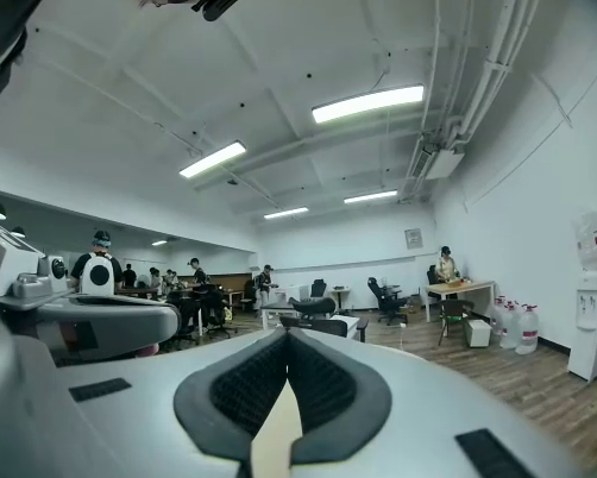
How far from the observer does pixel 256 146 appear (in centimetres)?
319.9

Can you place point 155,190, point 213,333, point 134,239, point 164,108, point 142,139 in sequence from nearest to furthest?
point 164,108
point 142,139
point 155,190
point 213,333
point 134,239

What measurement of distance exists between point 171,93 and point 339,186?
389.6 centimetres

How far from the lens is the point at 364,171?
4.020m

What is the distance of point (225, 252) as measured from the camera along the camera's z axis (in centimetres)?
659.7

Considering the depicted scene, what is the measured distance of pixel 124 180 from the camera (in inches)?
97.31

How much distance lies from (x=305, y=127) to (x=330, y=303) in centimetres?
290.5

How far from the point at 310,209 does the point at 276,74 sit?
3859 millimetres

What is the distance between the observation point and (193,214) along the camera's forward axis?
402.3 centimetres

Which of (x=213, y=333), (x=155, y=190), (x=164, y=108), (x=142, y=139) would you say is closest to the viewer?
(x=164, y=108)

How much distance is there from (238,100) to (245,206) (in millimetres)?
3263

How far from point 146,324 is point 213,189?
16.134 ft

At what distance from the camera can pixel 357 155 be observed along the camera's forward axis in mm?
3445

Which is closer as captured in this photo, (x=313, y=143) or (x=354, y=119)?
(x=354, y=119)

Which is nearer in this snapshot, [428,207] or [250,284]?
[428,207]

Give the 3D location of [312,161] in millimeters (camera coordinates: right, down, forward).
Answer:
(295, -1618, 3587)

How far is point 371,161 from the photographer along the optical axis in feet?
11.899

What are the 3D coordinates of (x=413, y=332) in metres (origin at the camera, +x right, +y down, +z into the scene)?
(2.095, 1.668, 2.768)

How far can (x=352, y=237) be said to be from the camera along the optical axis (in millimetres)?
5310

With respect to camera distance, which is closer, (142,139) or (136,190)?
(142,139)

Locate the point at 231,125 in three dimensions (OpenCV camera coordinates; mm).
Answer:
(-1114, -1938, 2649)

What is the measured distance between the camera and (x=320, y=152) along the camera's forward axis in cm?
338.9

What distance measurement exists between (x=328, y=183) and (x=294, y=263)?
2.745 meters
